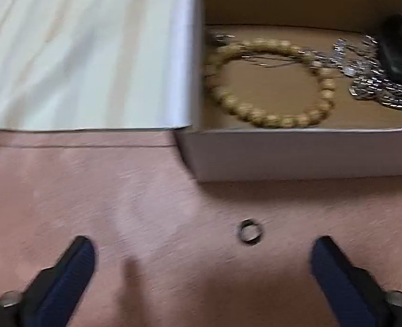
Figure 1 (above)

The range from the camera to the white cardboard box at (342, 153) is 11.0 cm.
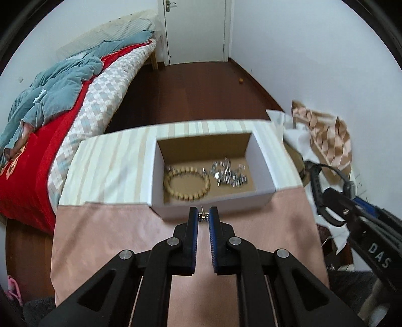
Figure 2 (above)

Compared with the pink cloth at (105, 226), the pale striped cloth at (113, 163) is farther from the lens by 7.9 cm.
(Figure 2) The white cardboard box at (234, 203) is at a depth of 21.8 cm.
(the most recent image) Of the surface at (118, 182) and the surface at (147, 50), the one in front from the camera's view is the surface at (118, 182).
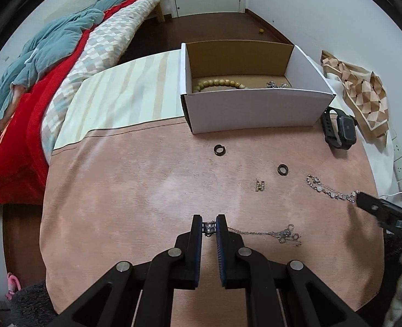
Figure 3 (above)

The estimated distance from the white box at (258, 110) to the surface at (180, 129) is 10.1 cm.
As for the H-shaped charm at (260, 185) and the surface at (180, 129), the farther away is the surface at (180, 129).
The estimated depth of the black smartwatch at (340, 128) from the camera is 15.4 cm.
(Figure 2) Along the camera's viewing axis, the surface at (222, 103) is 119.8 cm out.
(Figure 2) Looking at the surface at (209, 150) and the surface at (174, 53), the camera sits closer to the surface at (209, 150).
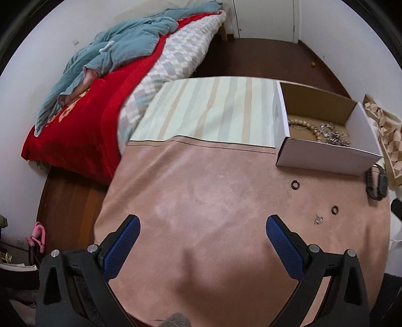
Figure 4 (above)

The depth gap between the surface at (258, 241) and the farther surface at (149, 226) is 3.6 cm.
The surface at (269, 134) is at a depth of 23.8 cm.
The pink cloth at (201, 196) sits 21.6 cm from the camera.
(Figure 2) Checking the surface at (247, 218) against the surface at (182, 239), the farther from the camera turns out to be the surface at (247, 218).
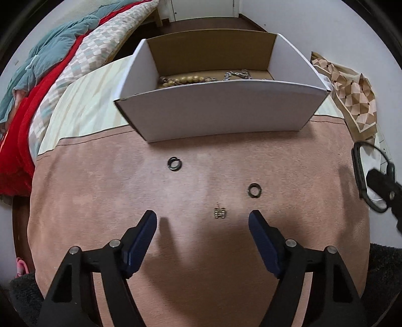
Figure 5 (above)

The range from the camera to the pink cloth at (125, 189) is 14.4 cm.
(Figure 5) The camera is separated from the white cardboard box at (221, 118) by 12.9 cm.
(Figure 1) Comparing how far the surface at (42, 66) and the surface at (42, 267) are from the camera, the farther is the surface at (42, 66).
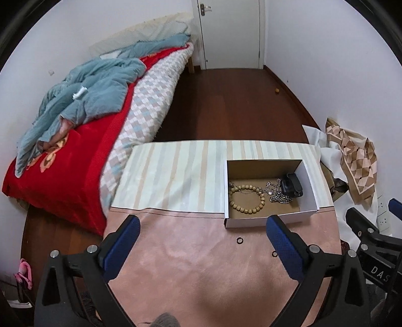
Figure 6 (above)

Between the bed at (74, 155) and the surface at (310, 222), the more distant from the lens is the bed at (74, 155).
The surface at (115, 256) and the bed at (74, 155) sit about 50.6 cm from each other.
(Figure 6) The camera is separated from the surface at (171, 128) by 119.4 cm.
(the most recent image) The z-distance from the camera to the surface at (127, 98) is 58.2 cm.
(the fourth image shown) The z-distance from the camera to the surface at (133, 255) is 19.3 cm.
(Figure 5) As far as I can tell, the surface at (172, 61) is 16.9 cm from the camera.
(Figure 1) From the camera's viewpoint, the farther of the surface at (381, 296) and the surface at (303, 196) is the surface at (303, 196).
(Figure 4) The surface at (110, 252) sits 6.4 cm from the camera.
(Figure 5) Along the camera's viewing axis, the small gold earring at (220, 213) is 13.2 cm out.
